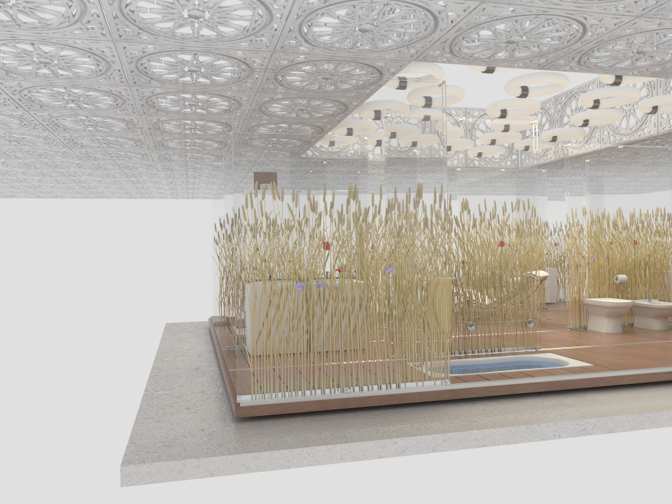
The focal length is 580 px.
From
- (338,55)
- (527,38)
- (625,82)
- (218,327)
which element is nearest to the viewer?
(527,38)

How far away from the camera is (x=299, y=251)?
15.2 feet

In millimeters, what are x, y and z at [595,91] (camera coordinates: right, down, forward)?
(3206, -1982, 7189)

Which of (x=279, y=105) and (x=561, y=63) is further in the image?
(x=561, y=63)

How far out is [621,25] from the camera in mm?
4275

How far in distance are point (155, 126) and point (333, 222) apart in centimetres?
384

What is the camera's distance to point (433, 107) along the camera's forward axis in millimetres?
4922

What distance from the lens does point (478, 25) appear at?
4230 mm

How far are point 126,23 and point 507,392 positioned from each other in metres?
4.24

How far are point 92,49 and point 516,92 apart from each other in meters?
4.71

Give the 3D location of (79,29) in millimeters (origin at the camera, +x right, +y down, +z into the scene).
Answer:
(-1846, -1600, 4192)

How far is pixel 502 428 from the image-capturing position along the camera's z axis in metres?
4.33

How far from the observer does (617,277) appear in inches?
323

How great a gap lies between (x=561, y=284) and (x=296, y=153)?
939cm

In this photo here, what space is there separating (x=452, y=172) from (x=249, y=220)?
2710mm

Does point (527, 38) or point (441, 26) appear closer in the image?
point (441, 26)

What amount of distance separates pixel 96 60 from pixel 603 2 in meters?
3.92

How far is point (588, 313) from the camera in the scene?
817 cm

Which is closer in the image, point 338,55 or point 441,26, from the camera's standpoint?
point 441,26

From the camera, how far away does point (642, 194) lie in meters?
8.42

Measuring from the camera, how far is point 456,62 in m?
5.08

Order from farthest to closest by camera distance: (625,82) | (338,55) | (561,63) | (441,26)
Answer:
(625,82) > (561,63) > (338,55) > (441,26)

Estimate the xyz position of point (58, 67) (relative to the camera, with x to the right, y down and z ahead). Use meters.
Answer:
(-2.41, -1.60, 5.06)
